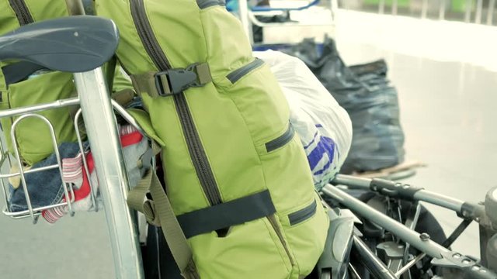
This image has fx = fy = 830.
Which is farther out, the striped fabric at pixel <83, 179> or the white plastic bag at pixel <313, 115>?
Between the striped fabric at pixel <83, 179> and the white plastic bag at pixel <313, 115>, the one lying at greater depth is the white plastic bag.
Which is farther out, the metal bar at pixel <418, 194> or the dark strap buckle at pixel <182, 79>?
Between the metal bar at pixel <418, 194> and the dark strap buckle at pixel <182, 79>, the one lying at greater depth is the metal bar.
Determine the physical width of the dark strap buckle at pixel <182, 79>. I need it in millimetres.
For the dark strap buckle at pixel <182, 79>, the width is 43 millimetres.
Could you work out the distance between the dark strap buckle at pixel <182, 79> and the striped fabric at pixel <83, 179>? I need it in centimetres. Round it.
Measured in 3D, the distance from the dark strap buckle at pixel <182, 79> to the striped fabric at pixel <83, 179> is 27 centimetres.
